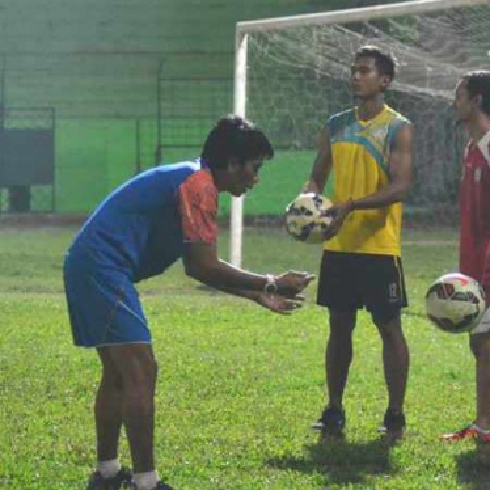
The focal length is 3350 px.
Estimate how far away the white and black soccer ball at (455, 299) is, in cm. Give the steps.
Opposite edges: (424, 304), (486, 304)
Real size ≈ 30.0 cm
Size in the image = 486 - 424 = 62 px
Depth = focal length · real size / size in the image = 3350 · 30.0 / 62 = 1621.0 cm
